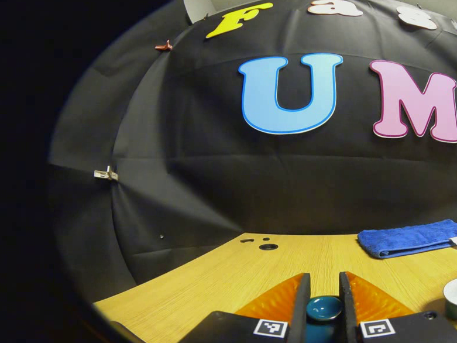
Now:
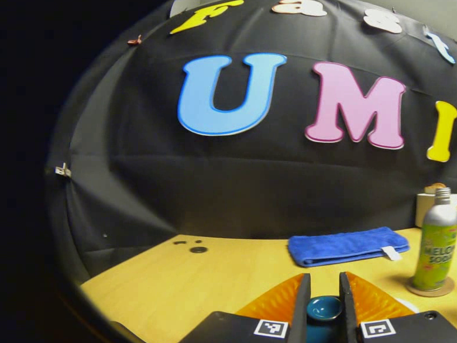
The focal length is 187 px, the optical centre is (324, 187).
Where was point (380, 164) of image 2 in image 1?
[442, 158]
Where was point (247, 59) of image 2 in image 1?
[304, 59]
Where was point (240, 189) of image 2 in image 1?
[312, 185]
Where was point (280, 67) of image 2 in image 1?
[338, 66]
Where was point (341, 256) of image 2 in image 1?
[414, 247]
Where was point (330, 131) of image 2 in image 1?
[396, 127]
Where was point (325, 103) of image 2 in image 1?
[387, 100]
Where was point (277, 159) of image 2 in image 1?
[348, 155]
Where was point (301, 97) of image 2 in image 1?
[363, 95]
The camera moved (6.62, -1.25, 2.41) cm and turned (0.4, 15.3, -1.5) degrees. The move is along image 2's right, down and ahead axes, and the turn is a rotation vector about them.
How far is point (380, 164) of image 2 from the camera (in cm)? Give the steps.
Match in image 1: (442, 158)
Lens distortion: too large to triangulate
Estimated depth ≈ 65.5 cm
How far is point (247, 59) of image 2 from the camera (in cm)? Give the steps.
Match in image 1: (304, 59)
Lens distortion: too large to triangulate
Estimated depth ≈ 43.0 cm
